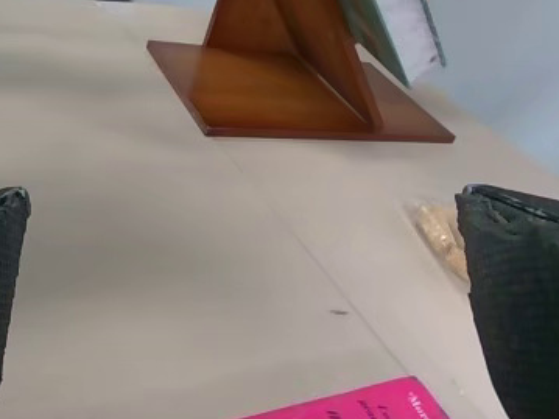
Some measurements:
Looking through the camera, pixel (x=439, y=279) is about 44.1cm away.
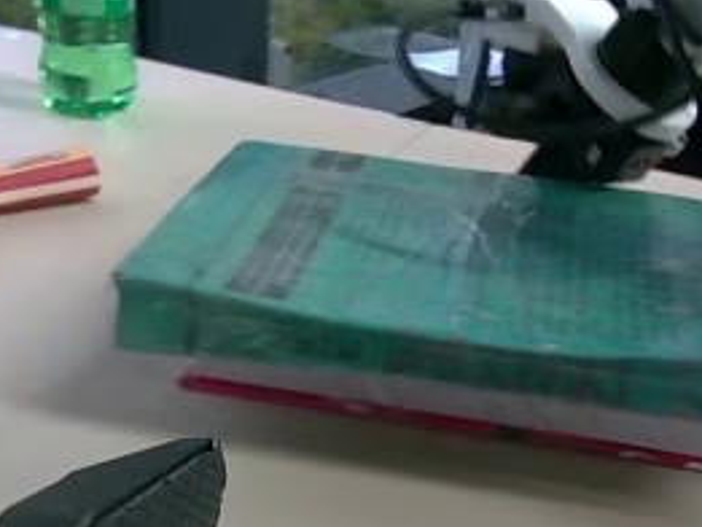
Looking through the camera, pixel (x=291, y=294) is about 37.9cm away.
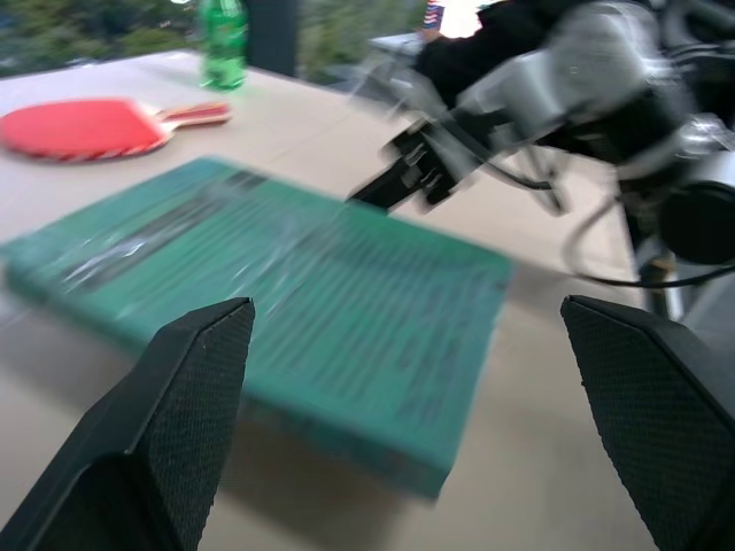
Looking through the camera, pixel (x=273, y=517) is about 18.6cm away.
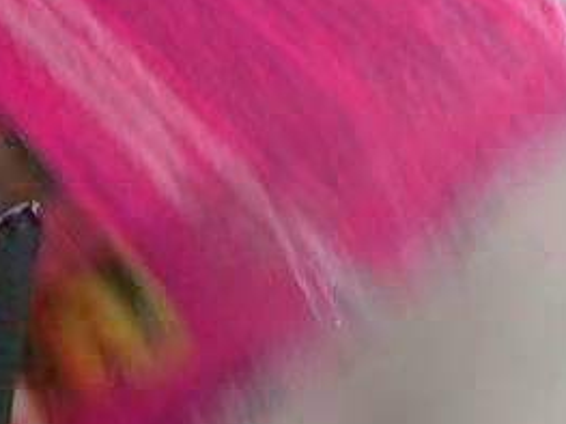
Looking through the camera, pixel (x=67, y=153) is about 18.6cm away.
